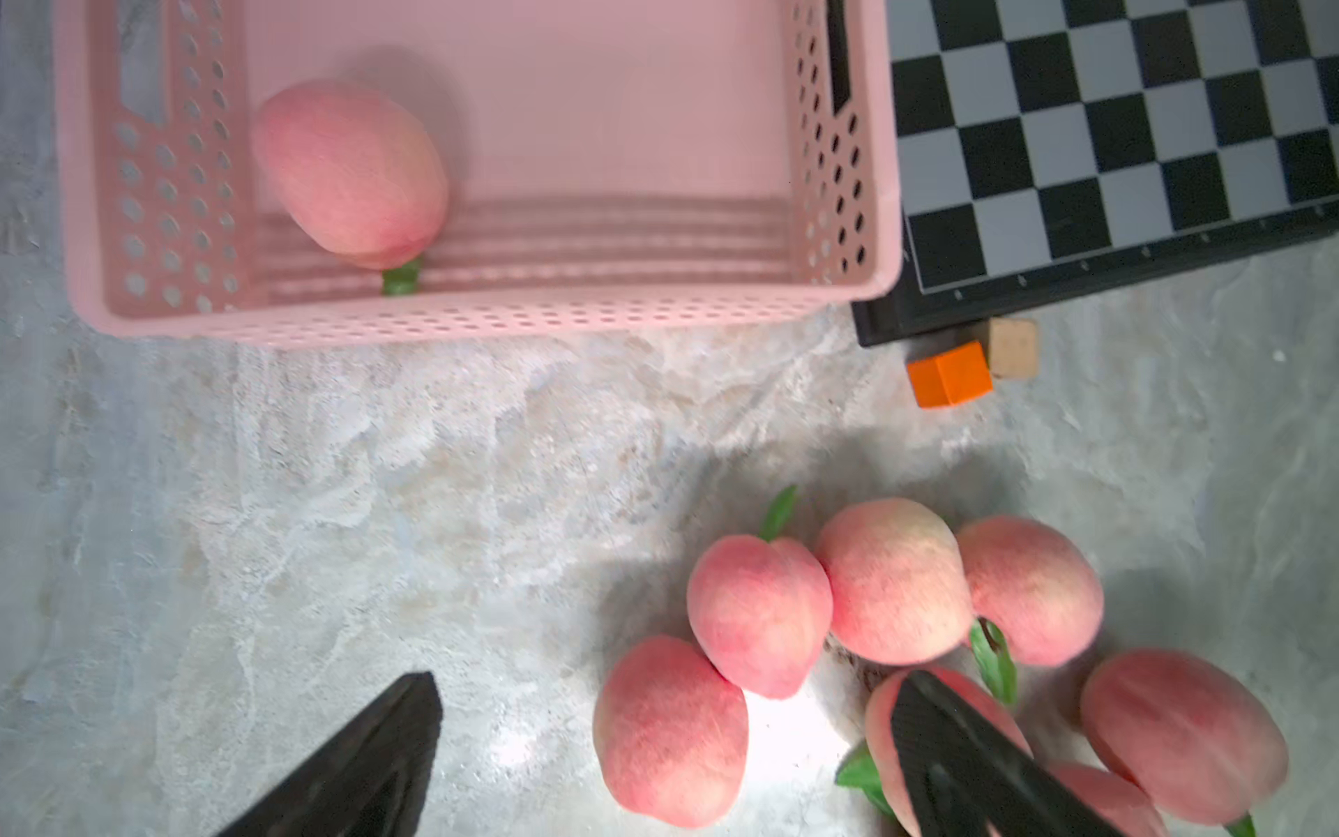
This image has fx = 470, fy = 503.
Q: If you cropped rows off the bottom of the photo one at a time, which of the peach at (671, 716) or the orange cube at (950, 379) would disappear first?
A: The peach
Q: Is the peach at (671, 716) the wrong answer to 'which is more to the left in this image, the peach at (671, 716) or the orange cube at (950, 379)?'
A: No
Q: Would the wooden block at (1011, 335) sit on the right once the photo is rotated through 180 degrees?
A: No
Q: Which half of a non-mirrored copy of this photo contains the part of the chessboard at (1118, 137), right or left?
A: Right
